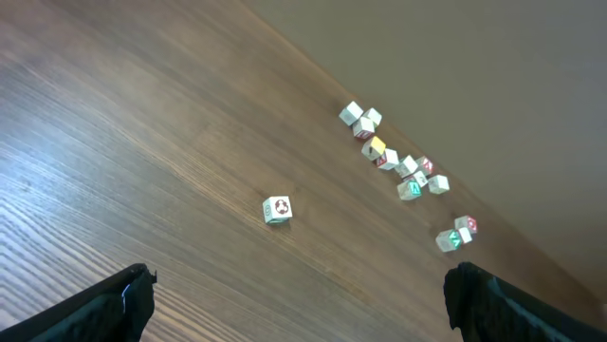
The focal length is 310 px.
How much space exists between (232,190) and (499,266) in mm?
620

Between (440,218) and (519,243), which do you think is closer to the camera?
(440,218)

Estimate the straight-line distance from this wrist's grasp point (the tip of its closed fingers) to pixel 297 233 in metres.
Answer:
0.369

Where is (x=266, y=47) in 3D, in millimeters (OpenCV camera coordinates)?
(-71, -237, 589)

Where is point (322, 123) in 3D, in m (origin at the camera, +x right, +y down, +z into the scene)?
(0.036, -0.092, 0.583)

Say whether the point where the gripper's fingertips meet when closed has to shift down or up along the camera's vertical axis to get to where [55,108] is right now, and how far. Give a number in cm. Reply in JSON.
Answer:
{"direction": "up", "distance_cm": 10.9}

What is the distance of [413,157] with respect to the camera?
68.2 centimetres

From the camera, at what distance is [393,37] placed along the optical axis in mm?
552

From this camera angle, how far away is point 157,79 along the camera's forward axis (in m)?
0.446

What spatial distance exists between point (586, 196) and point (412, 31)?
0.508 metres

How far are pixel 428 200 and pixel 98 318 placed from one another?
65.5cm

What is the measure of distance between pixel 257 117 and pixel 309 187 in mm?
144

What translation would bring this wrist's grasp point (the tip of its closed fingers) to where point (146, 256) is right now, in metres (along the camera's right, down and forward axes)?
(-0.179, 0.062, 0.254)

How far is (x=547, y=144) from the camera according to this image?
58.6 centimetres

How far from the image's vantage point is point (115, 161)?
37.2 cm

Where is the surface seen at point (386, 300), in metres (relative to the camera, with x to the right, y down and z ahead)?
(0.132, 0.206, 0.492)

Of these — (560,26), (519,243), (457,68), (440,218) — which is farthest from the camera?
(519,243)

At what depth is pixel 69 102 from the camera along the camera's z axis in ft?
1.227

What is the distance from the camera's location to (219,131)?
46.3cm

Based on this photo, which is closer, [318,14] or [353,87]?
[318,14]

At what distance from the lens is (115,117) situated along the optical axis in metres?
0.394

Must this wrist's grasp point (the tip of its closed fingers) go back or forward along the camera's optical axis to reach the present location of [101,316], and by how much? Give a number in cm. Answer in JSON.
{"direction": "back", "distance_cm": 2.4}

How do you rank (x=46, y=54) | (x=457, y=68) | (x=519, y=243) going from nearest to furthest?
1. (x=46, y=54)
2. (x=457, y=68)
3. (x=519, y=243)

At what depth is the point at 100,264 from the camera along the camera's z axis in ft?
1.066

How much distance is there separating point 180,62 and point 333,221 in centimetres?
34.9

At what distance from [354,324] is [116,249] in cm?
33.0

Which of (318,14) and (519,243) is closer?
(318,14)
